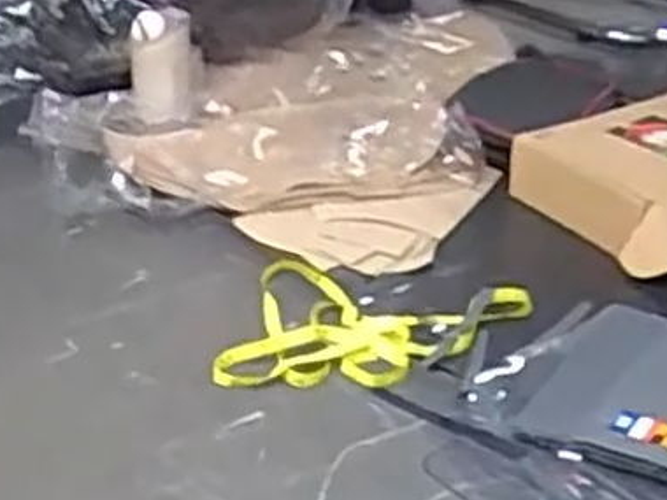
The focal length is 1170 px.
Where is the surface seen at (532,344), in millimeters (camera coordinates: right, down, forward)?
(172, 82, 1022)

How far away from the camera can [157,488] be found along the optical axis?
2.753ft

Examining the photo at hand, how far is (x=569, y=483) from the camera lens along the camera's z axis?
2.779 feet

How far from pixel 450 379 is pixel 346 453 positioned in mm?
140

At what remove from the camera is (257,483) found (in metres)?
0.857

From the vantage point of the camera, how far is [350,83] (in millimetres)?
1690

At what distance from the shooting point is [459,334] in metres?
1.070

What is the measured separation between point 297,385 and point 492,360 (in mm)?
176

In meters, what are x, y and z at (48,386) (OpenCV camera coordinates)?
(-0.244, 0.117, 0.982)

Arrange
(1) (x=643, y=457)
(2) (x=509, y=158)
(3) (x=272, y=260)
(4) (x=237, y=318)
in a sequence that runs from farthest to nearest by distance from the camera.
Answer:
(2) (x=509, y=158) > (3) (x=272, y=260) > (4) (x=237, y=318) > (1) (x=643, y=457)

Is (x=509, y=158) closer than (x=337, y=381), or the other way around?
(x=337, y=381)

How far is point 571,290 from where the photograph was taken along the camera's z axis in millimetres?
1144

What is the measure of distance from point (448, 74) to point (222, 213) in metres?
0.557

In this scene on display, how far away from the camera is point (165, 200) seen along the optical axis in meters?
1.285

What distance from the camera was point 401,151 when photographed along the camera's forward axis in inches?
54.20

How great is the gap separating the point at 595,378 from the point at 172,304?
39.1 centimetres

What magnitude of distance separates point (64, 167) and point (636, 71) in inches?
39.85

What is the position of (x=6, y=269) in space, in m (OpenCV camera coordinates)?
(-0.334, 0.020, 1.170)

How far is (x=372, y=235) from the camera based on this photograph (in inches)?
49.65

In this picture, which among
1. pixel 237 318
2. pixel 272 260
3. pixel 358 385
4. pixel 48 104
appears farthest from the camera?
pixel 48 104

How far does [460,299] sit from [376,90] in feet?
1.899

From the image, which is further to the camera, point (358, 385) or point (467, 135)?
point (467, 135)
